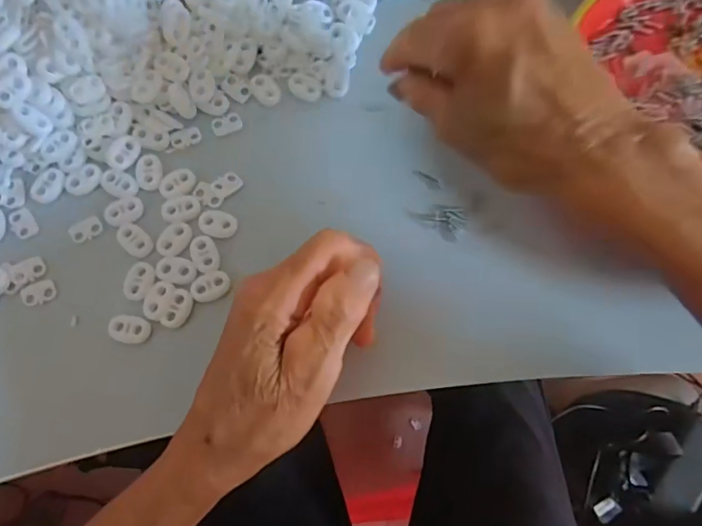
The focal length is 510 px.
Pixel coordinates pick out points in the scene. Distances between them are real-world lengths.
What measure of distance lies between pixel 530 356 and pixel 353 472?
0.932 meters

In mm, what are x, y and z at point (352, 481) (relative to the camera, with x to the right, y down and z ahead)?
(3, 476, 1118)

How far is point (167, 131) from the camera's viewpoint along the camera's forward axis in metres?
0.301

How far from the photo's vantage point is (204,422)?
0.706 ft

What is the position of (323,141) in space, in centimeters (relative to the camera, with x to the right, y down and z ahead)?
(-1.7, -7.5, 31.3)

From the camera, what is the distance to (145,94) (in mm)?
293

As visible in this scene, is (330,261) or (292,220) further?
(292,220)

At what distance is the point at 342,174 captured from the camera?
315 mm

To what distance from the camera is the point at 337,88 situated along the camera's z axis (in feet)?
1.044

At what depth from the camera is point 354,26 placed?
323 mm

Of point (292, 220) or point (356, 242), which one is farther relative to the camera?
point (292, 220)

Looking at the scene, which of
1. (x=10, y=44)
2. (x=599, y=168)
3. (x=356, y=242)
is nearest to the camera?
(x=599, y=168)

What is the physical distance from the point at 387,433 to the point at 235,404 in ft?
3.054

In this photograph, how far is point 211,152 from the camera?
0.998 feet

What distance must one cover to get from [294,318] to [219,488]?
0.261 feet

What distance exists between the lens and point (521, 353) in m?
0.296

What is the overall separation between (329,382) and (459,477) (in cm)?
34.2

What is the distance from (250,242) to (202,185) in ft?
0.146

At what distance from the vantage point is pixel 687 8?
1.134 feet

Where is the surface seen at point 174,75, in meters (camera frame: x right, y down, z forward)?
(-0.106, -0.112, 0.299)

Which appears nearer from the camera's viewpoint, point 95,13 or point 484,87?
point 484,87

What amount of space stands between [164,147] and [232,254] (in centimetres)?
7.9

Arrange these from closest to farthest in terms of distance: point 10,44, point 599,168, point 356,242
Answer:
point 599,168, point 356,242, point 10,44
